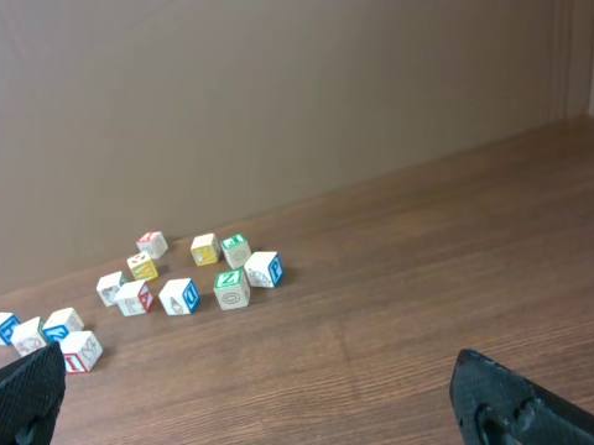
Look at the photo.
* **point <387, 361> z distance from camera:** 0.323 meters
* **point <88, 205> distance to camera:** 0.585 meters
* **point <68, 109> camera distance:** 0.525 meters
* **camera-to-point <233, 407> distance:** 0.316 meters
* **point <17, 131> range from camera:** 0.523 meters
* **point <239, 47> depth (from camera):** 0.536 meters
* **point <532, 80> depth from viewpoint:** 0.631 meters
